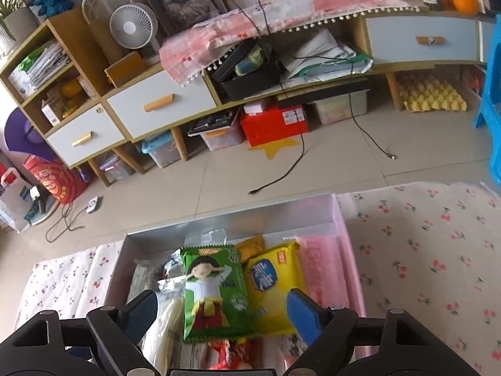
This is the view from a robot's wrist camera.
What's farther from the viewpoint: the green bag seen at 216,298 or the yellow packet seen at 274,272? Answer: The yellow packet is deeper.
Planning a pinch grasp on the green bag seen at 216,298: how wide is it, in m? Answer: I'd say 0.047 meters.
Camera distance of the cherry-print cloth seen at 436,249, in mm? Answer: I'd say 215 millimeters.
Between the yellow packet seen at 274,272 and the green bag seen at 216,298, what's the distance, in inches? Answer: Roughly 2.4 inches in a straight line.
